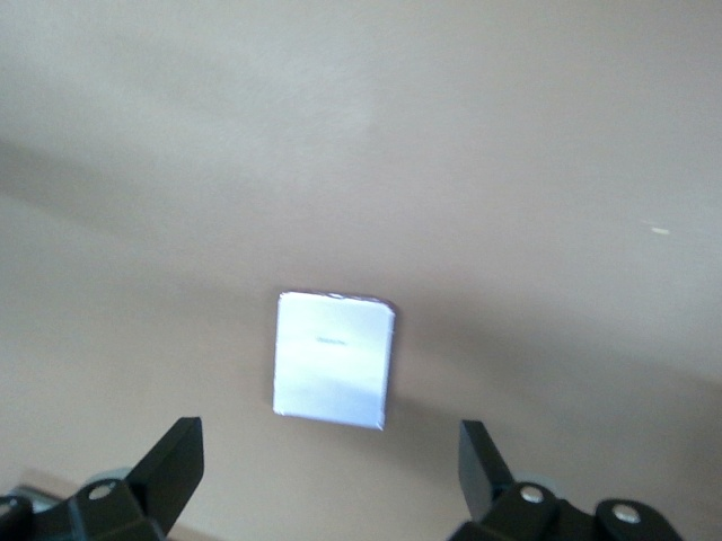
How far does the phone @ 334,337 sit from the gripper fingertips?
Looks like 0.120m.
